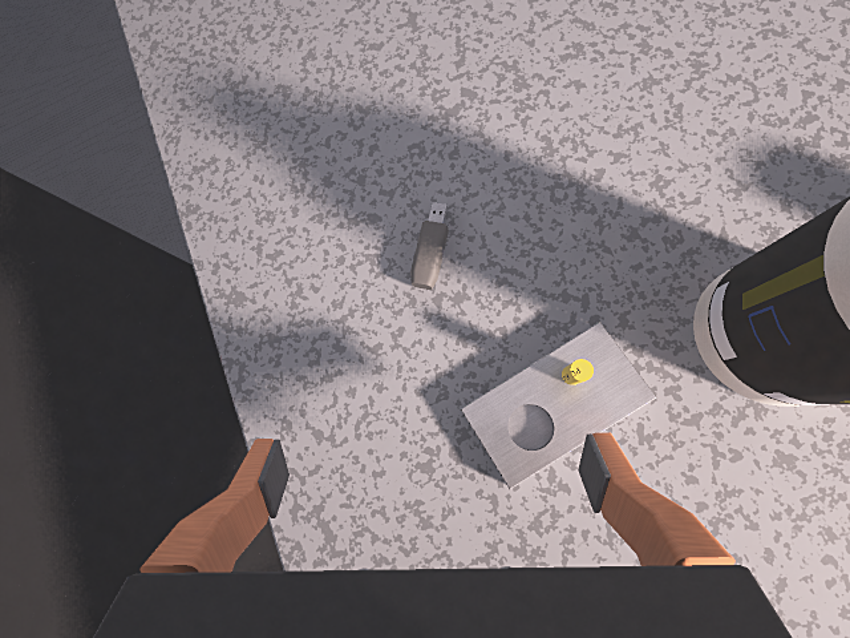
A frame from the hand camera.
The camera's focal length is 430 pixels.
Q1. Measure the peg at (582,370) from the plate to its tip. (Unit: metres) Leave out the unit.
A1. 0.023

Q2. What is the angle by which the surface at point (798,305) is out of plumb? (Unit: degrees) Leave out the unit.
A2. 0

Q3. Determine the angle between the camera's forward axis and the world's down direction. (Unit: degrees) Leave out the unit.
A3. 15

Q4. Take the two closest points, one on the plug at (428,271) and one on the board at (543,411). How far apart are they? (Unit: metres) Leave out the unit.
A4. 0.061

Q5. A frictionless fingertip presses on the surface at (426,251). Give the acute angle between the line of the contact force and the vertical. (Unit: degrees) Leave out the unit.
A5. 0

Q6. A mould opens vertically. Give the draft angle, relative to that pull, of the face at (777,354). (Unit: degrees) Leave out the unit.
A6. 0

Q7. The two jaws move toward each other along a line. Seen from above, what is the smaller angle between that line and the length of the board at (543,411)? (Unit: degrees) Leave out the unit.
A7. 30

